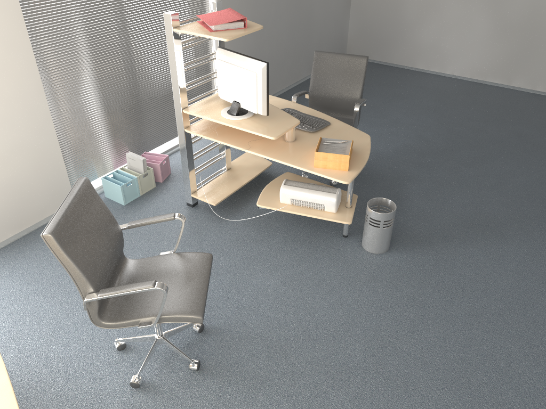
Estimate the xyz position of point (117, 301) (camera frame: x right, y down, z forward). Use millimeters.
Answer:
(-805, 502, 2441)

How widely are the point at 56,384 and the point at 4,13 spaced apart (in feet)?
7.75

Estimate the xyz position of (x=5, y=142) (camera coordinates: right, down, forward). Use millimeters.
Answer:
(-1906, -442, 3363)

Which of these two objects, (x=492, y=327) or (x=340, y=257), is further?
(x=340, y=257)

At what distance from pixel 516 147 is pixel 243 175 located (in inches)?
116

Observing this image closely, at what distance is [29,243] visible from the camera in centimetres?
362

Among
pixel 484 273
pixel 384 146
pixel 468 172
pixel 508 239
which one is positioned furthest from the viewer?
pixel 384 146

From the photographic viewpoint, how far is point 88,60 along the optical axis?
12.4 feet

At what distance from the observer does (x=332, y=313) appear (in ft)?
9.96

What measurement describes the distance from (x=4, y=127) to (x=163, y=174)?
4.53 feet

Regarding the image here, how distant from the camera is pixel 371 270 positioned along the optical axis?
11.1 ft

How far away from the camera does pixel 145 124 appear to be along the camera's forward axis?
4.52 metres

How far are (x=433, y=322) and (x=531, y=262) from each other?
1048 mm

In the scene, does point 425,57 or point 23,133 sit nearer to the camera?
point 23,133

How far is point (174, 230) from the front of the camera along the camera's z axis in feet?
12.3

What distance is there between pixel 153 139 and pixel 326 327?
2696mm

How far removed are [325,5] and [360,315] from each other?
4.90 metres

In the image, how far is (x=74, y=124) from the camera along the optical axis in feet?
12.7

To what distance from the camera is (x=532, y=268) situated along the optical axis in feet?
11.1

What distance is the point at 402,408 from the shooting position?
8.16 ft

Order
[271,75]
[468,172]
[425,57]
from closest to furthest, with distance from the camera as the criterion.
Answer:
[468,172], [271,75], [425,57]

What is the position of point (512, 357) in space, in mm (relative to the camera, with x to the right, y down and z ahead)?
(1394, 891, 2757)

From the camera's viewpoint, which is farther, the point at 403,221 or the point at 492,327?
the point at 403,221
